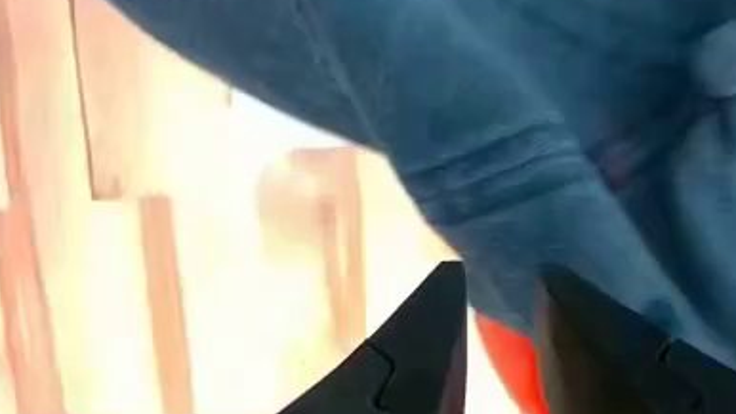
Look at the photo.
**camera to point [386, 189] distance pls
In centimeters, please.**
Depth: 36.4 centimeters.

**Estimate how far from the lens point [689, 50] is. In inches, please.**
Roughly 5.8 inches from the viewpoint.

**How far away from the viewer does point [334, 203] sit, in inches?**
Its depth is about 14.4 inches.

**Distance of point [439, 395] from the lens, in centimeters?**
6.4 centimeters, roughly.

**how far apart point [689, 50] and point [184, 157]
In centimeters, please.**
They're about 28.5 centimeters apart.

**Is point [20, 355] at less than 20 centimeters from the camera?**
nope

